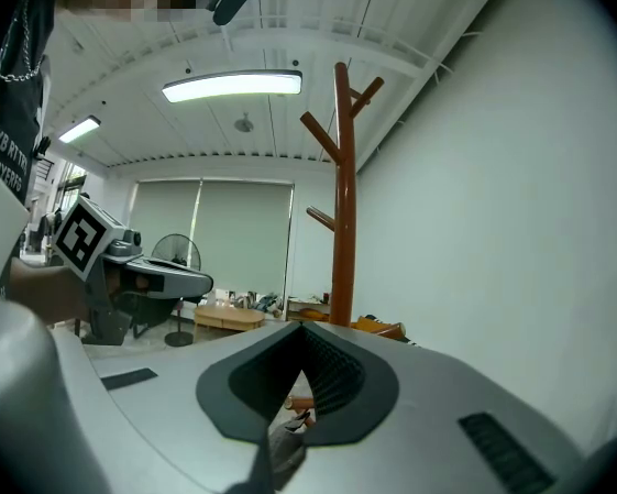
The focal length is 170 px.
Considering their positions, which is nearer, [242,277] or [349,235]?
[349,235]

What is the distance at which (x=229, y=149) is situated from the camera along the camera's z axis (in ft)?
7.586

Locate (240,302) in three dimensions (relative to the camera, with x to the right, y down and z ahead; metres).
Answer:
(-1.059, 0.865, 2.417)

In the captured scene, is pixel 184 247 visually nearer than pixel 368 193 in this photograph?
Yes

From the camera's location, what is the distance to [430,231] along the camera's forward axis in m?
1.117

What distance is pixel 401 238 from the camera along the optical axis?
1.477 m

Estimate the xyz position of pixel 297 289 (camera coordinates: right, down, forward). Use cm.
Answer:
(-16.8, 66.1, 249.8)

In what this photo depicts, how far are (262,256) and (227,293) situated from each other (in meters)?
0.857

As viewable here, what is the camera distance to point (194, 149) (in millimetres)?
2210

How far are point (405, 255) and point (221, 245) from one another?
8.804 ft

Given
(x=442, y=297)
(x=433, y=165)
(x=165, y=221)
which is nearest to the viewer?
(x=442, y=297)

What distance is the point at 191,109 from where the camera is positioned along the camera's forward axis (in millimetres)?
1394

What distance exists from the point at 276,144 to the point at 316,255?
183.2 centimetres

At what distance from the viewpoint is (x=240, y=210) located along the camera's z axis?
270.1cm

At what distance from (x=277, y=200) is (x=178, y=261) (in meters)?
1.797

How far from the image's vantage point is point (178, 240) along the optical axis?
1.865 meters

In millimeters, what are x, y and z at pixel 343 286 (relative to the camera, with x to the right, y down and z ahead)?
(50, 57, 231)

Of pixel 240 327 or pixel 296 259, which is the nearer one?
pixel 240 327

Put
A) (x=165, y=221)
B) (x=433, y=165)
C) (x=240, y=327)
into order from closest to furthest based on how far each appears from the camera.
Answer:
1. (x=433, y=165)
2. (x=240, y=327)
3. (x=165, y=221)

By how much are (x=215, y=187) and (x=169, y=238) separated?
4.312 feet

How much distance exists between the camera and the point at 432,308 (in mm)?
1009

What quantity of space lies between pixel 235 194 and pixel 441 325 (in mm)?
3209

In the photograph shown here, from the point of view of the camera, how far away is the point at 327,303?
227.6 cm
